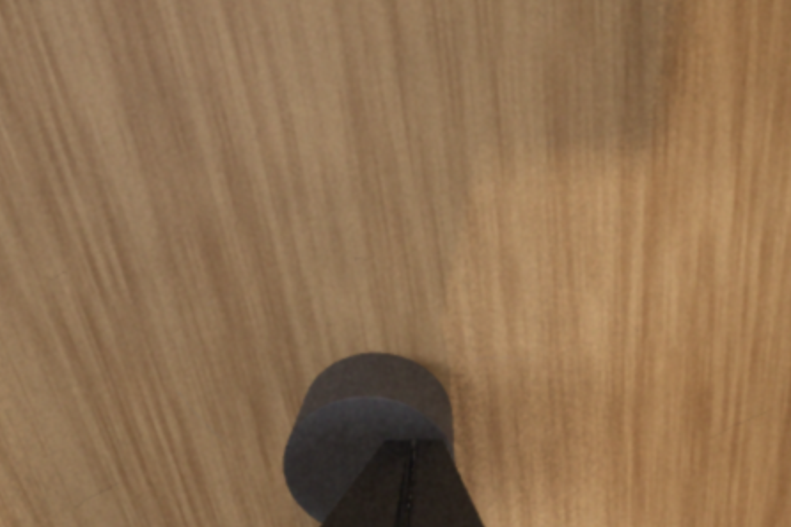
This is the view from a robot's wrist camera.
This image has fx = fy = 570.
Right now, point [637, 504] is 8.0 cm from the gripper tips.
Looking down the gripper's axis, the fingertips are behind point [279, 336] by 2.1 cm.
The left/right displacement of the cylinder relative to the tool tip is 1.3 cm left.
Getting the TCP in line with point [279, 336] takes 3.6 cm left and 2.0 cm up.
